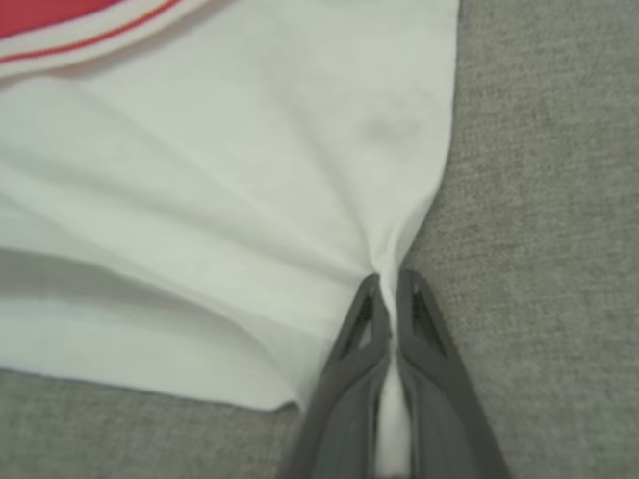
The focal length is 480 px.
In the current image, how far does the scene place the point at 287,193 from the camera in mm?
97

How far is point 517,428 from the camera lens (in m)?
0.07

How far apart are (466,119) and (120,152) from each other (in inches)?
2.91

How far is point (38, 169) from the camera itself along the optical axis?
4.28 inches

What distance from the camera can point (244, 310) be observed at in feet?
0.29

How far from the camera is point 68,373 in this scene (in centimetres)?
9.1

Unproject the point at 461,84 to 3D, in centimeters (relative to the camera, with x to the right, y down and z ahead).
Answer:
(3.0, -3.3, 9.8)

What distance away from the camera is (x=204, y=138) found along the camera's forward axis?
0.349 feet

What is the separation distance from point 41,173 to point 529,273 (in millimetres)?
102

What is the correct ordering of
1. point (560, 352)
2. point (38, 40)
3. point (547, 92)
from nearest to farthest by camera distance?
point (560, 352)
point (547, 92)
point (38, 40)

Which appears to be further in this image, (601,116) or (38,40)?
(38,40)

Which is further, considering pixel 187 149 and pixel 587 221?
pixel 187 149

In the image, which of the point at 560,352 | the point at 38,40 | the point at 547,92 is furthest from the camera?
the point at 38,40

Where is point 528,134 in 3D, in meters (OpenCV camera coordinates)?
(0.042, -0.021, 0.091)

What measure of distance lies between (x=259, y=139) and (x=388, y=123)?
0.03 meters

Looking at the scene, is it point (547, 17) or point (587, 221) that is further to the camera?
point (547, 17)

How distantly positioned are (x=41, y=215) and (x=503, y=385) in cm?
9.5

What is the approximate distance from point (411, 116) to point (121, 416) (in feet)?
0.26

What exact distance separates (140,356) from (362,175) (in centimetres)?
5.3

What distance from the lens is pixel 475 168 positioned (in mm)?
89

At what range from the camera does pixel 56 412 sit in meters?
0.09

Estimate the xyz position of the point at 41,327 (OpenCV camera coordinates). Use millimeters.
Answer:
(-53, 17, 97)

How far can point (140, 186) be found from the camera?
0.10 metres
